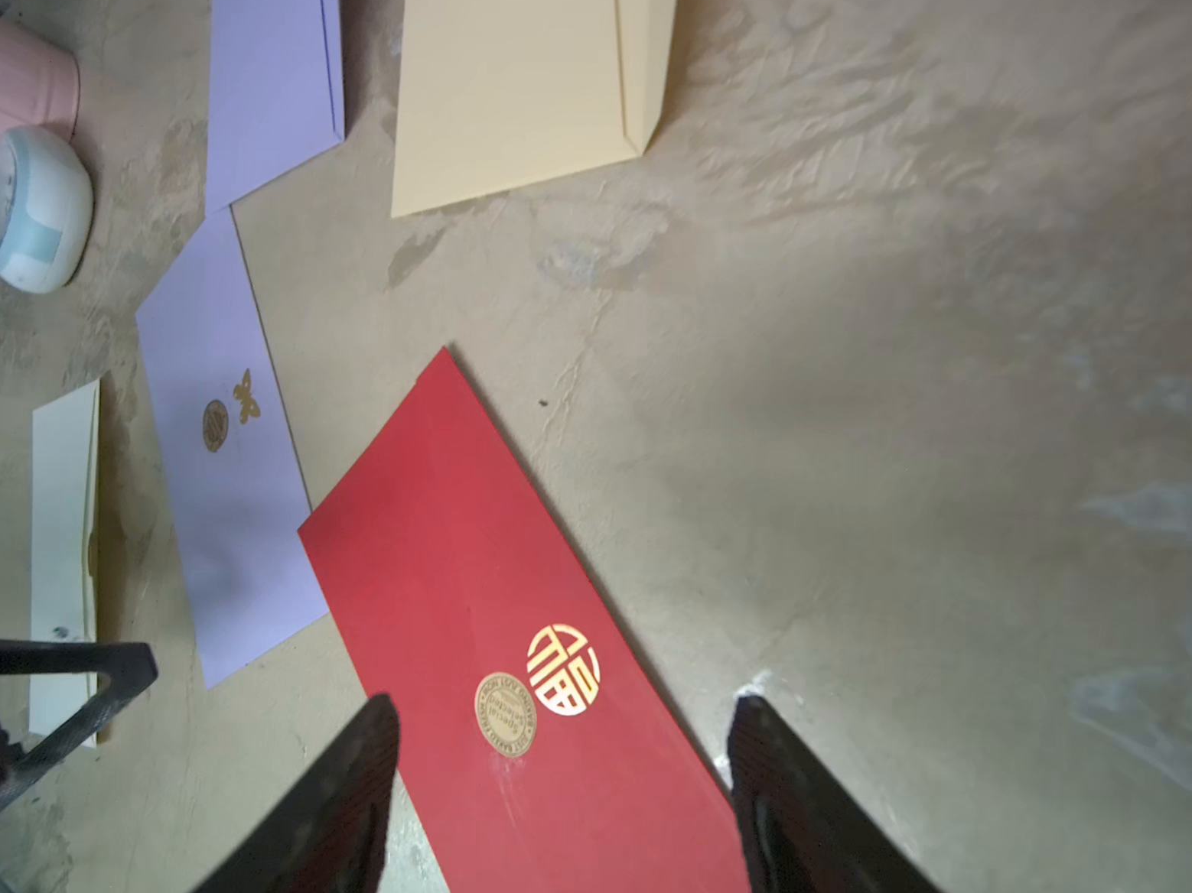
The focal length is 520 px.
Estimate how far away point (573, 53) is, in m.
0.18
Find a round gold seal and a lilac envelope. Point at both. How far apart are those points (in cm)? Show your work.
Round gold seal: pixel (505, 700), depth ≈ 17.6 cm
Lilac envelope: pixel (239, 499), depth ≈ 25.8 cm
Difference in the image plane ≈ 15.3 cm
Depth difference = 25.8 − 17.6 = 8.2 cm
Distance = √(difference in the image plane² + depth difference²) = √(15.3² + 8.2²) = 17.4 cm
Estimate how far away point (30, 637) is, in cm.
38.0
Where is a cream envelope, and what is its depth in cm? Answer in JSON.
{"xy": [530, 73], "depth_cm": 18.5}
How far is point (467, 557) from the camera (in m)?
0.19
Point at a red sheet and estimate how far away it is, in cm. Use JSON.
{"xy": [448, 573], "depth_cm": 19.0}
